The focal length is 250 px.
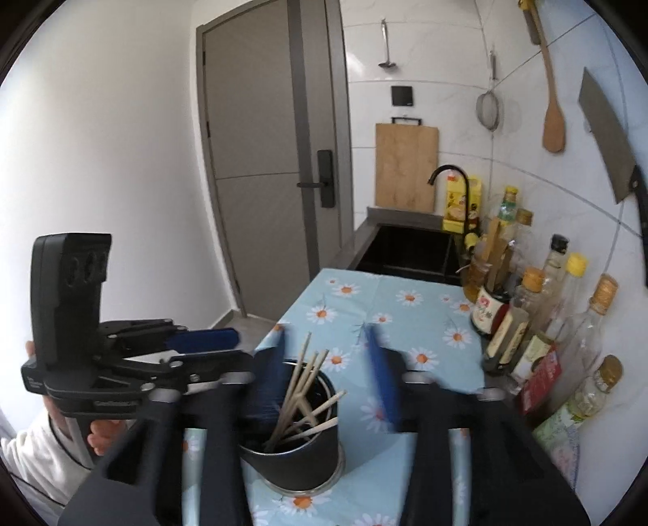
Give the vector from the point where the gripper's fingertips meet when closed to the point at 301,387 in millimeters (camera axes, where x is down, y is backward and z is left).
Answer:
(71, -80, 21)

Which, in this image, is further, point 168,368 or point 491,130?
point 491,130

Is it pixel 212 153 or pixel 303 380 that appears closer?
pixel 303 380

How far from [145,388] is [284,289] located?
1.504 m

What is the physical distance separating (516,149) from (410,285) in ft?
1.692

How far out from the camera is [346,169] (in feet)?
3.445

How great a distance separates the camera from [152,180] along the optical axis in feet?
3.519

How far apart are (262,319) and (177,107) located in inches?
63.52

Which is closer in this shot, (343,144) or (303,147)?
(343,144)

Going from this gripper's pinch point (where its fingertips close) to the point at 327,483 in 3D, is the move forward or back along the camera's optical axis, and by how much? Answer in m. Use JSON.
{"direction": "forward", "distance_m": 0.093}

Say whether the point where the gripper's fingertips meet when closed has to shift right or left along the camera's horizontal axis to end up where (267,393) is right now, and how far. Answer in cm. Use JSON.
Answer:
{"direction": "left", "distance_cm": 2.2}

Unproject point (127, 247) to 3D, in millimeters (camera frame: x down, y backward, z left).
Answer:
(-118, -1014, 1033)

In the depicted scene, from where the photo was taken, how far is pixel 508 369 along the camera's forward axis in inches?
12.22

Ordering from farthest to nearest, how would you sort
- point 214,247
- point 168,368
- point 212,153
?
point 214,247 > point 212,153 > point 168,368

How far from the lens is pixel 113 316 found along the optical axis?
970 mm

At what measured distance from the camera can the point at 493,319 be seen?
1.277ft

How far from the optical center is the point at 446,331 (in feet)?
1.486

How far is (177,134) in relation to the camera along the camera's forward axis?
1.132m

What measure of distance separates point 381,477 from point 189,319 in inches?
62.91

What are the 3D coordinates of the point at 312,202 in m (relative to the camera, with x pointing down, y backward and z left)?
(-0.331, -1.206, 0.052)

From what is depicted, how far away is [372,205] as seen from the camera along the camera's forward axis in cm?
107.7

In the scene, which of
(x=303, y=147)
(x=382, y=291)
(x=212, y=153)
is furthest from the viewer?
(x=212, y=153)

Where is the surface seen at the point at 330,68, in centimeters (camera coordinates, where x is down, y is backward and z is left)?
(-88.3, -83.1, -3.2)

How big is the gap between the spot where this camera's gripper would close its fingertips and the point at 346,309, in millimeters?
423

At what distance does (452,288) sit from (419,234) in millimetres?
423

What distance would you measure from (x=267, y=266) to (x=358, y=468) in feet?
4.545

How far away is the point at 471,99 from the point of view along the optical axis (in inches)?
26.44
